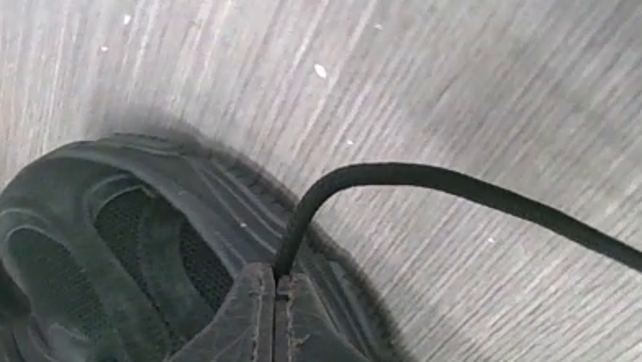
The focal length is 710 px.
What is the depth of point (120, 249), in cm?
23.7
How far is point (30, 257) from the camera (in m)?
0.258
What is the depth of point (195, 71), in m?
0.258
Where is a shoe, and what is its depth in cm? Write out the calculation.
Pixel: (135, 220)
Edge pixels: (40, 321), (206, 154)
Span in pixels = √((206 − 40)² + (321 − 154)²) = 235 px
Physical span ≈ 8.5 cm
Depth = focal length × physical span / span in pixels = 710 × 8.5 / 235 = 25.7 cm
